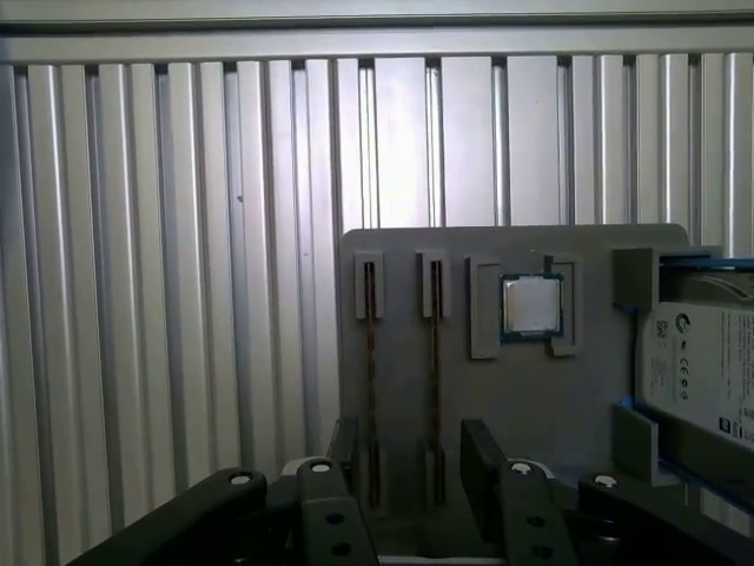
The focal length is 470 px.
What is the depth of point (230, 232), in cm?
27.2
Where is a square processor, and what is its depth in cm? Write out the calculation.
Position in the image: (533, 309)
Edge pixels: (531, 275), (531, 340)
Size in the image = 340 - 275 = 65 px
True size ≈ 3.7 cm
Depth = focal length · true size / size in the image = 470 · 3.7 / 65 = 26.8 cm
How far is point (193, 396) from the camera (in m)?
0.276
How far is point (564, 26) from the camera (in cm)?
27.3
